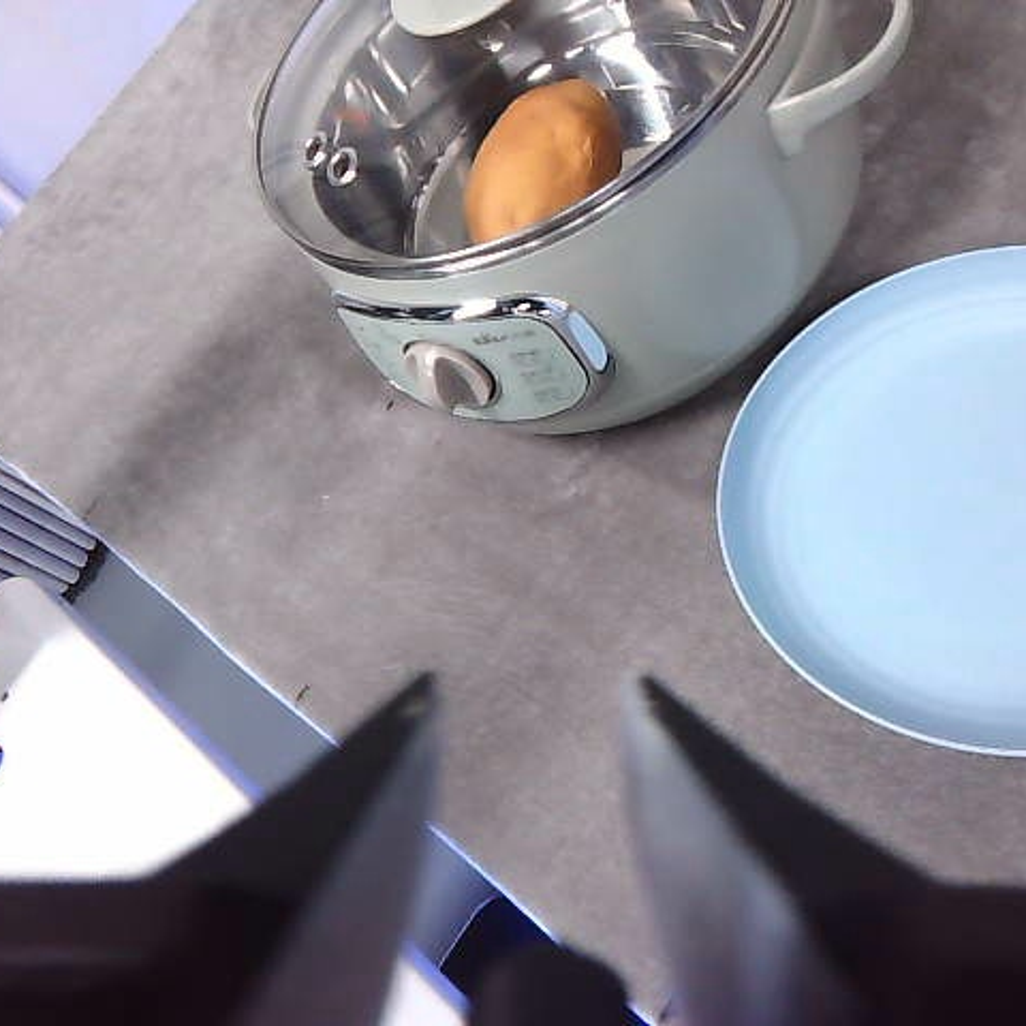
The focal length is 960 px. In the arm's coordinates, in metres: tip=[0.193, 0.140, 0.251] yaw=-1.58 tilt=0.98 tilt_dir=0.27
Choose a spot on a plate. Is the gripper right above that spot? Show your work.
Plate: at (960, 479)
Spot straight below the gripper: (794, 946)
Offset right in the picture ≈ 0.087 m
Offset up in the picture ≈ 0.158 m
Picture right, in the arm's axes = (cos(yaw), sin(yaw)) = (cos(-1.58), sin(-1.58)) = (-0.009, -1.000)
Picture up, in the arm's axes = (-sin(yaw), cos(yaw)) = (1.000, -0.009)
Move = offset right × picture right + offset up × picture up = 0.087 × (-0.009, -1.000) + 0.158 × (1.000, -0.009) = (0.157, -0.088) m
Goal = tip + move = (0.193, 0.140) + (0.157, -0.088) = (0.350, 0.052) m
Distance to move = √(0.157² + (-0.088)²) = 0.180 m
Lined up (within 0.02 m)? 0.180 ≥ 0.02, so no
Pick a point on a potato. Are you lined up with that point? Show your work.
Potato: at (552, 148)
Spot straight below the gripper: (794, 946)
Offset right in the picture ≈ -0.042 m
Offset up in the picture ≈ 0.286 m
Picture right, in the arm's axes = (cos(yaw), sin(yaw)) = (cos(-1.58), sin(-1.58)) = (-0.009, -1.000)
Picture up, in the arm's axes = (-sin(yaw), cos(yaw)) = (1.000, -0.009)
Move = offset right × picture right + offset up × picture up = -0.042 × (-0.009, -1.000) + 0.286 × (1.000, -0.009) = (0.286, 0.039) m
Goal = tip + move = (0.193, 0.140) + (0.286, 0.039) = (0.479, 0.179) m
Distance to move = √(0.286² + 0.039²) = 0.289 m
Lined up (within 0.02 m)? 0.289 ≥ 0.02, so no
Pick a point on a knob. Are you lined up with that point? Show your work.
Knob: at (454, 379)
Spot straight below the gripper: (794, 946)
Offset right in the picture ≈ -0.093 m
Offset up in the picture ≈ 0.198 m
Picture right, in the arm's axes = (cos(yaw), sin(yaw)) = (cos(-1.58), sin(-1.58)) = (-0.009, -1.000)
Picture up, in the arm's axes = (-sin(yaw), cos(yaw)) = (1.000, -0.009)
Move = offset right × picture right + offset up × picture up = -0.093 × (-0.009, -1.000) + 0.198 × (1.000, -0.009) = (0.199, 0.091) m
Goal = tip + move = (0.193, 0.140) + (0.199, 0.091) = (0.392, 0.231) m
Distance to move = √(0.199² + 0.091²) = 0.219 m
Lined up (within 0.02 m)? 0.219 ≥ 0.02, so no
